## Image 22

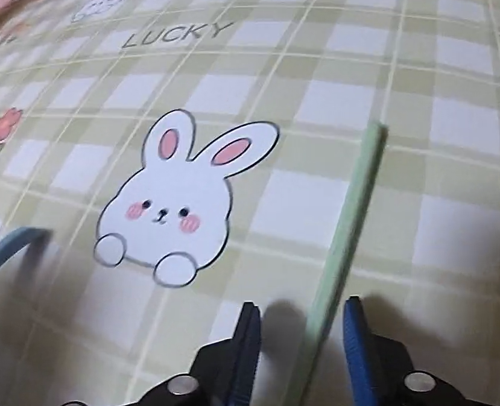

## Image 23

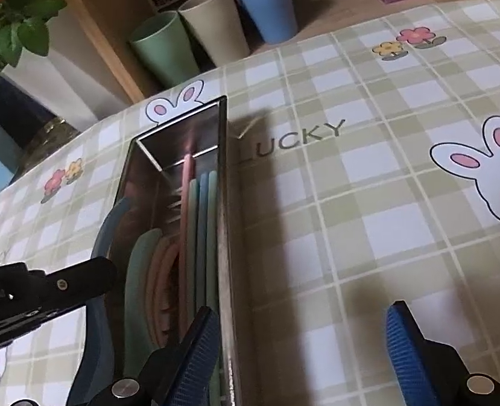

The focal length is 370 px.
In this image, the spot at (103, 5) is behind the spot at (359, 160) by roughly 5.5 in.
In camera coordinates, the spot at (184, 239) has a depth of 10.5 in.
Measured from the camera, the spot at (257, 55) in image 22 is 8.6 in away.
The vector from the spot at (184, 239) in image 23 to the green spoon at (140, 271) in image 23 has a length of 2.1 in.
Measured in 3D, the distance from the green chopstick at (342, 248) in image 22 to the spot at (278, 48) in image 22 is 5.5 in.
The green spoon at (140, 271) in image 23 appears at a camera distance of 8.7 in.
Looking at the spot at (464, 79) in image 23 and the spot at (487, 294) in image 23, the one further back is the spot at (464, 79) in image 23.
